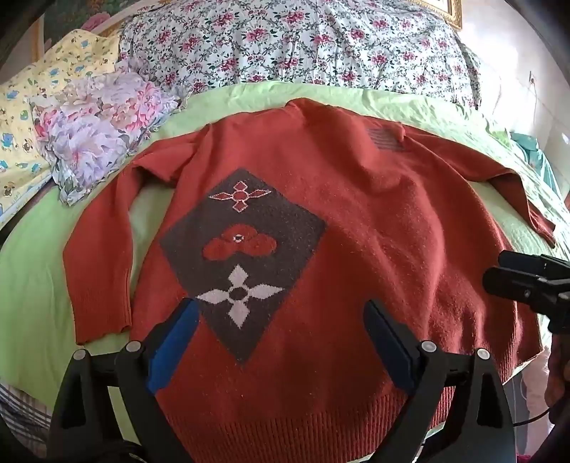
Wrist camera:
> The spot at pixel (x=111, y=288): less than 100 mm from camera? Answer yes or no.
no
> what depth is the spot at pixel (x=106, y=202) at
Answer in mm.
233 mm
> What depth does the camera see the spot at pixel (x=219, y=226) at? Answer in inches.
9.2 in
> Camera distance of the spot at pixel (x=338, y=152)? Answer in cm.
32.5 cm
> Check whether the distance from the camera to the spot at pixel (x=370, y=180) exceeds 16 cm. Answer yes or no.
yes
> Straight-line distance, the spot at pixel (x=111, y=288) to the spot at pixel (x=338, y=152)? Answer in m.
0.356 m
